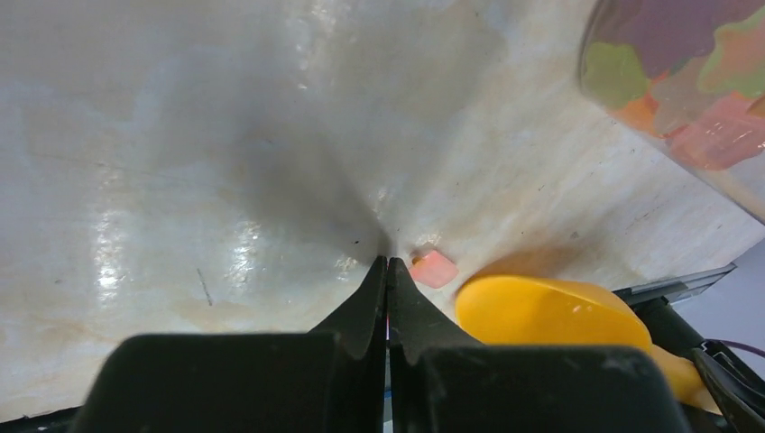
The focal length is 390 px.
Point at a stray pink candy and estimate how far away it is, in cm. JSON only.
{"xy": [434, 271], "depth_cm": 16.7}
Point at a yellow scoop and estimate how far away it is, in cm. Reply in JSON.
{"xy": [516, 310], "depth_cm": 19.7}
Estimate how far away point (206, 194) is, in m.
0.094
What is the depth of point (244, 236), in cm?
10.9
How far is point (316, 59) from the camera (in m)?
0.082
